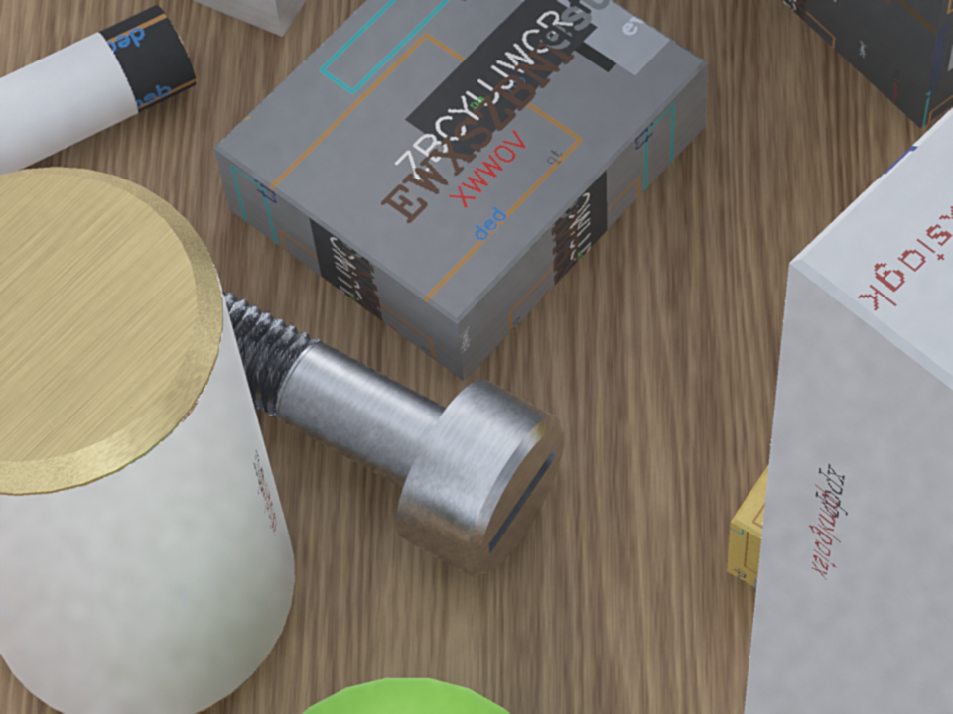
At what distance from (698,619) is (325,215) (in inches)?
4.71

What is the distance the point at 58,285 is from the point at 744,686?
0.578 feet

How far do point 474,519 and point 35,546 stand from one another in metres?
0.104

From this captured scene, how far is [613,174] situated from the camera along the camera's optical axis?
0.595 meters

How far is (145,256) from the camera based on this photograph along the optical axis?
1.552ft

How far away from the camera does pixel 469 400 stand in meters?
0.553

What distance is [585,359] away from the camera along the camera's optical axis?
0.597 m

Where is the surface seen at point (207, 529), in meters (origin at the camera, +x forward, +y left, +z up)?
(0.498, 0.050, -0.032)

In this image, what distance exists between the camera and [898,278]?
0.872ft

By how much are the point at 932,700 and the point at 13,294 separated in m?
0.209

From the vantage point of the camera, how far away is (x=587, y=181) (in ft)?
1.925

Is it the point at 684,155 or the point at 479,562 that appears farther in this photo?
the point at 684,155

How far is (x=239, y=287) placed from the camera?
0.611m

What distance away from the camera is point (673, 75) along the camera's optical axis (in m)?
0.599

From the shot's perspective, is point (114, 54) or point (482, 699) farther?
point (114, 54)

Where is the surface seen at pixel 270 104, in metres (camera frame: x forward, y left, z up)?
(0.601, 0.046, 0.057)

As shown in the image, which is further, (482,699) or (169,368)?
(482,699)

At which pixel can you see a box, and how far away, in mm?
(462, 156), 592 mm
